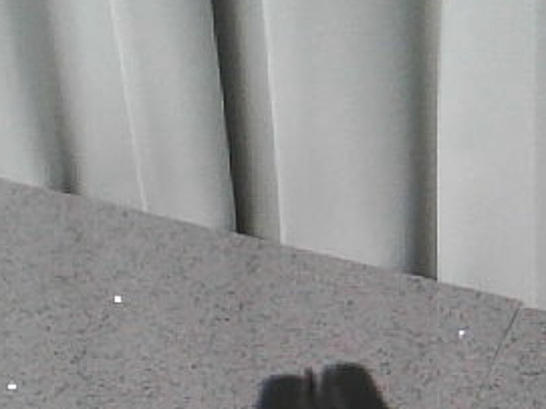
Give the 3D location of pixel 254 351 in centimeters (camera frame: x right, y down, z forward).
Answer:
(-1.1, 9.0, 61.0)

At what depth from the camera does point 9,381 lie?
596mm

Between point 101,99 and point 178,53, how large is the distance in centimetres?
11.8

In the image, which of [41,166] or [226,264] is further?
[41,166]

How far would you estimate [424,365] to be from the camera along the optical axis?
1.936 feet

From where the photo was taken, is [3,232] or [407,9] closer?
[407,9]

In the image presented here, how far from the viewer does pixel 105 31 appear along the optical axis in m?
0.74

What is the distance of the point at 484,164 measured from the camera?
2.031ft

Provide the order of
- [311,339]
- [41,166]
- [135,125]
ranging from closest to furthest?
[311,339], [135,125], [41,166]

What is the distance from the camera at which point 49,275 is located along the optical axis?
27.29 inches

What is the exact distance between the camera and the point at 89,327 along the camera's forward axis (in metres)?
0.64

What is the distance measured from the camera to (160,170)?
2.422 feet

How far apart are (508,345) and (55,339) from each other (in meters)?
0.28

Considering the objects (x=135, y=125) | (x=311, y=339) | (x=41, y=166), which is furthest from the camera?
(x=41, y=166)

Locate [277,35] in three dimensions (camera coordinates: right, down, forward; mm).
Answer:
(3, -110, 636)

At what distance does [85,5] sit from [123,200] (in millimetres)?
157

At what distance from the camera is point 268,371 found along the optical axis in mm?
593

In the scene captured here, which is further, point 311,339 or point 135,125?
point 135,125

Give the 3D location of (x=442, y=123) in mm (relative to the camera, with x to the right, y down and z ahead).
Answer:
(109, -52, 627)

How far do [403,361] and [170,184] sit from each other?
9.49 inches

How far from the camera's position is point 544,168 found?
1.949 ft

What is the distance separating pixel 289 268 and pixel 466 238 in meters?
0.12

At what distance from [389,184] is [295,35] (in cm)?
12.2
